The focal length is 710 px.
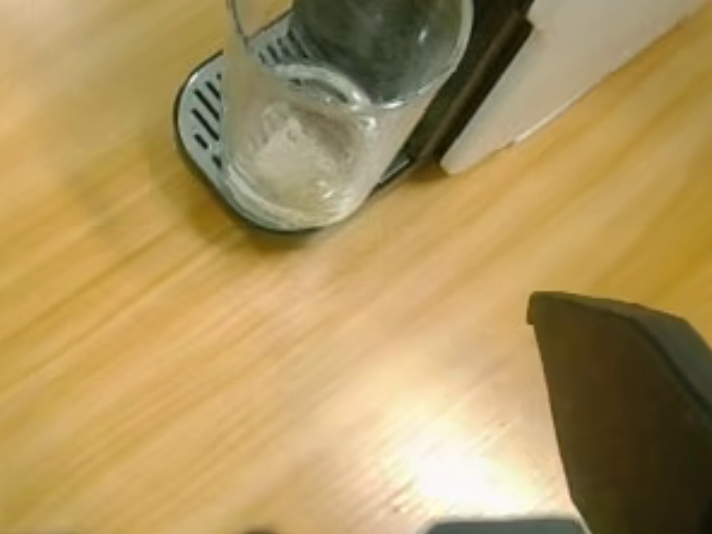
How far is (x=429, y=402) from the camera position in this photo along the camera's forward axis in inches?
11.80

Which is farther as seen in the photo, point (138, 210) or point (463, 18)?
point (138, 210)

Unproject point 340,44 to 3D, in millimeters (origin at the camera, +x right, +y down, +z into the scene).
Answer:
(-7, -84, 295)

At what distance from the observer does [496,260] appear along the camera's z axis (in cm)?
33.2

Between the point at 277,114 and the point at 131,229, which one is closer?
the point at 277,114

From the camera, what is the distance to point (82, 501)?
24.7 centimetres

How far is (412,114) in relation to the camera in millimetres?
234

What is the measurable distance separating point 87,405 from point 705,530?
229mm

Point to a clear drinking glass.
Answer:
(340,56)

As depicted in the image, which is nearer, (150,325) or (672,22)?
(150,325)

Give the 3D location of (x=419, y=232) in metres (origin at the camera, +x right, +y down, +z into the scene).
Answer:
(0.027, -0.014, 0.328)

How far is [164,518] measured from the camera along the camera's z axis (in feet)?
0.829

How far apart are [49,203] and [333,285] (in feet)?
0.403

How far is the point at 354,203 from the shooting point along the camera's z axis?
28.6 centimetres

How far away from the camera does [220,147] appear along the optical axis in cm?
28.5

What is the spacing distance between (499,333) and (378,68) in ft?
0.392

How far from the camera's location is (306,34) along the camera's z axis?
11.71 inches

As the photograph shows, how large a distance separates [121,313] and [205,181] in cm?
6.2
